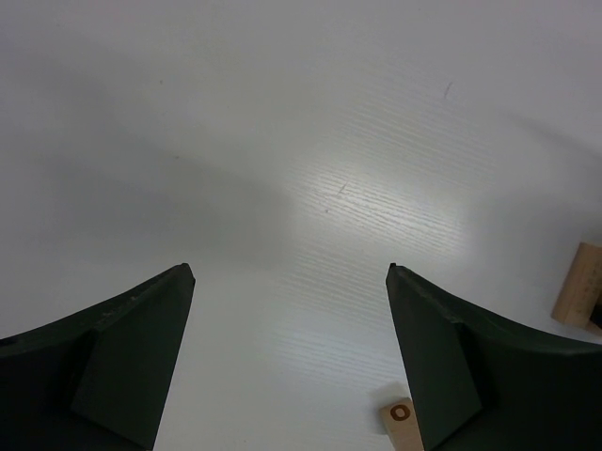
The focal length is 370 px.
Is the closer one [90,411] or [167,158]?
[90,411]

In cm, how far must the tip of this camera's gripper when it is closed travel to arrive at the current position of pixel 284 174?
14.3

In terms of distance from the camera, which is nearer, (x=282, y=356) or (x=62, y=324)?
(x=62, y=324)

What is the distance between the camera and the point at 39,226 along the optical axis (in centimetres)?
26.1

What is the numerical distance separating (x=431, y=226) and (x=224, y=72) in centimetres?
20.0

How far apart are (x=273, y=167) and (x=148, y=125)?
3.68 inches

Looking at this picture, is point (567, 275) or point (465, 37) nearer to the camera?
point (465, 37)

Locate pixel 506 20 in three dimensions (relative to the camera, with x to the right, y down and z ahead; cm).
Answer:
(15.6, -16.0, 28.3)

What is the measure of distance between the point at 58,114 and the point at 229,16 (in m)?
0.136

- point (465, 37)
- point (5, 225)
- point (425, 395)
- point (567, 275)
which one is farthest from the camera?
point (567, 275)

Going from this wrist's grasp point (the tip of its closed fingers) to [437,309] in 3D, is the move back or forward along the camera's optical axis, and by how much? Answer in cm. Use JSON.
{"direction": "back", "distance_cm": 5.5}

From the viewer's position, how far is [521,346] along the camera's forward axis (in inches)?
2.48

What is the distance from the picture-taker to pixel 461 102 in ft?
0.949

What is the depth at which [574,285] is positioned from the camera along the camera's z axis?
0.329 metres

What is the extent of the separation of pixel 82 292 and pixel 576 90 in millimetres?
424

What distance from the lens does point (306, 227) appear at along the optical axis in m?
0.290

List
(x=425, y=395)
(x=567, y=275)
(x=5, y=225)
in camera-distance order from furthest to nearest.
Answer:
(x=567, y=275) > (x=5, y=225) > (x=425, y=395)

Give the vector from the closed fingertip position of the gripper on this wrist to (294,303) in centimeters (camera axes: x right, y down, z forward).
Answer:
(-0.1, 4.4, 15.0)

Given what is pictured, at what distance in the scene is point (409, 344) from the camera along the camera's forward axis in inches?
4.69

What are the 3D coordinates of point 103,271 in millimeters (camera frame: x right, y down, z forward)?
(-150, 34, 273)

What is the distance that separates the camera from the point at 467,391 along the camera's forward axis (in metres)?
0.077

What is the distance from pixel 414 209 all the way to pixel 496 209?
0.241 ft

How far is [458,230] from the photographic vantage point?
309 millimetres

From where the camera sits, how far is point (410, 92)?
11.12 inches

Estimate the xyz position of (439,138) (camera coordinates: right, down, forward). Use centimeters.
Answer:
(10.8, -7.0, 29.2)

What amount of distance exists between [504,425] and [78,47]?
0.304 meters

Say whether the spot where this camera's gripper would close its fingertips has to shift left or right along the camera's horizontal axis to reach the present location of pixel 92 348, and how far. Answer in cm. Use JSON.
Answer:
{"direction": "left", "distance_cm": 4.0}
